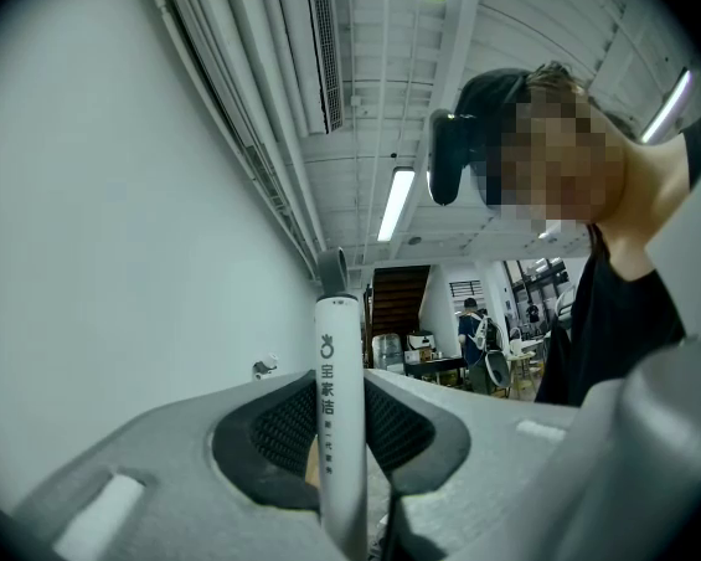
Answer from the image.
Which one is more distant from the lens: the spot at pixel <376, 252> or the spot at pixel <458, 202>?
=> spot at pixel <376, 252>
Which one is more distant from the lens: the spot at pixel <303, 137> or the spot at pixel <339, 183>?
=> spot at pixel <339, 183>
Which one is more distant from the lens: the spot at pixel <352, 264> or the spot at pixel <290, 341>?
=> spot at pixel <352, 264>
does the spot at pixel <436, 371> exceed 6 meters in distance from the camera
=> no
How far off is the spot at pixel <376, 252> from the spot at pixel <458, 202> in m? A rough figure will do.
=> 1.8
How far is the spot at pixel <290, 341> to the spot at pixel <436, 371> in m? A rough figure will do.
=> 2.2
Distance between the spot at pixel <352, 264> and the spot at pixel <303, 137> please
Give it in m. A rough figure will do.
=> 2.7
